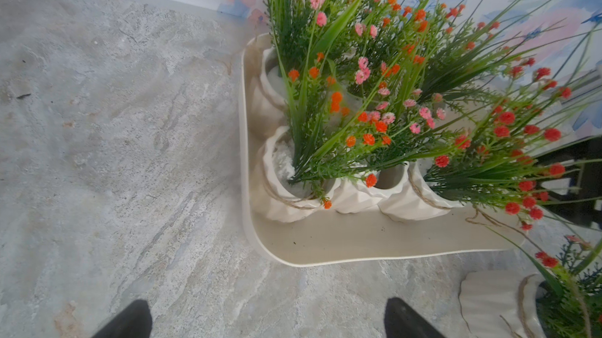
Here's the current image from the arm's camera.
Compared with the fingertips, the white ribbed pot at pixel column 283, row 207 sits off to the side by 1.5cm to the right.
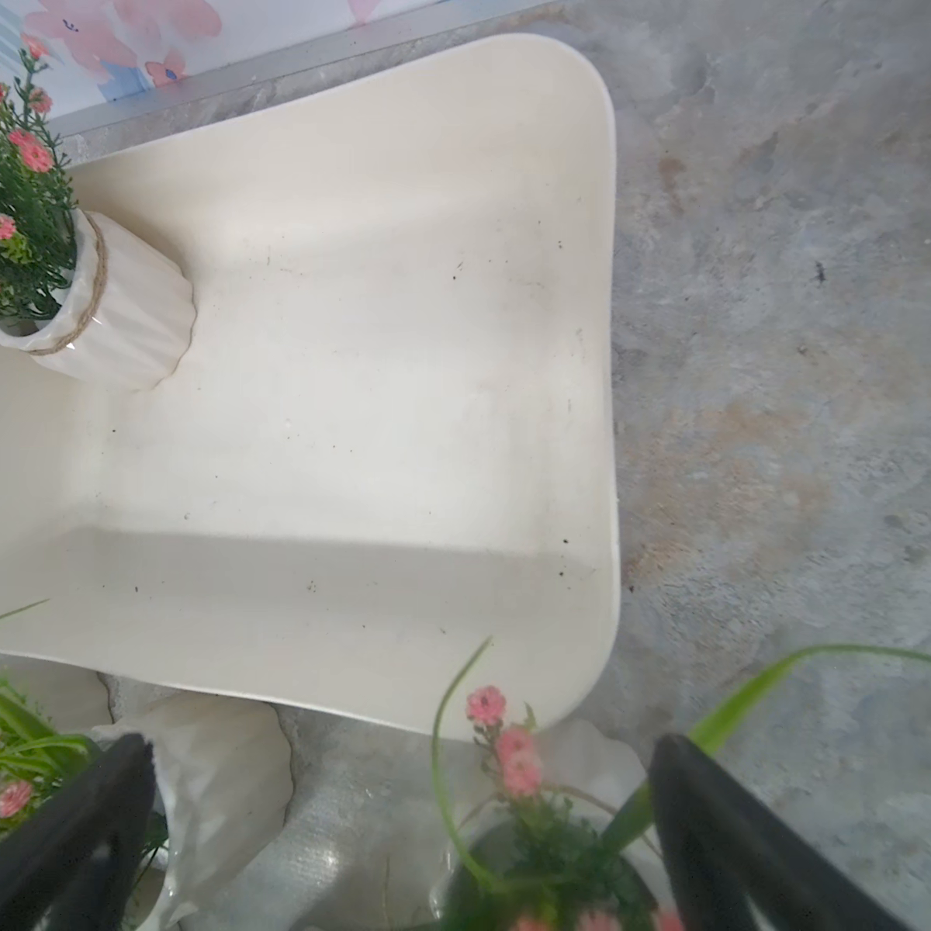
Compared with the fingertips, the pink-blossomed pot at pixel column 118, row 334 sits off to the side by 16.9cm to the left.
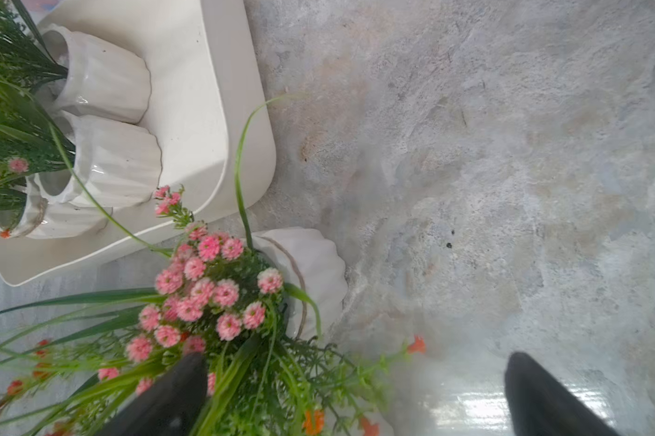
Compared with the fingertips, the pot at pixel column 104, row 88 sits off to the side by 27.8cm to the left.
